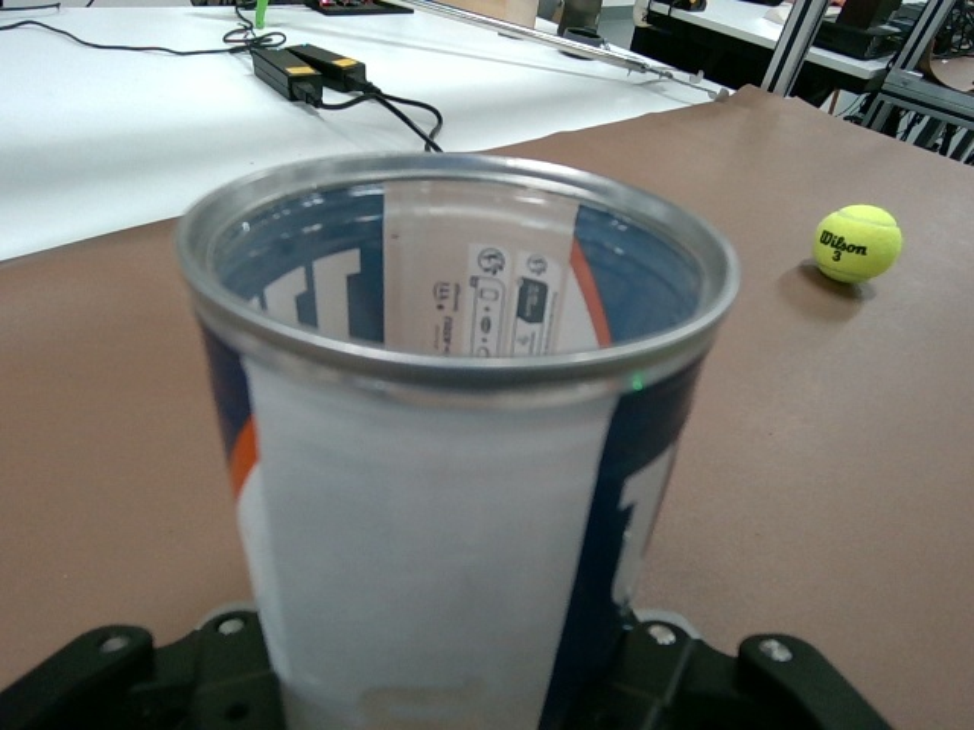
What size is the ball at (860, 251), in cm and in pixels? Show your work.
Physical size: about 6.3 cm
Endpoints: (840, 210), (873, 276)
Apparent size = sqrt((873 - 840)^2 + (276 - 210)^2) = 74 px
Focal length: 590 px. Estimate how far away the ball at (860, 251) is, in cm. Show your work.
Depth = focal length * physical size / apparent size = 590 * 6.3 / 74 = 50.2 cm
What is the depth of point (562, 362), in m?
0.069
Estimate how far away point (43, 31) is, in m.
0.760
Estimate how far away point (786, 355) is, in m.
0.432
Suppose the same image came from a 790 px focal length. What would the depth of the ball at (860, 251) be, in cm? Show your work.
Depth = focal length * physical size / apparent size = 790 * 6.3 / 74 = 67.3 cm
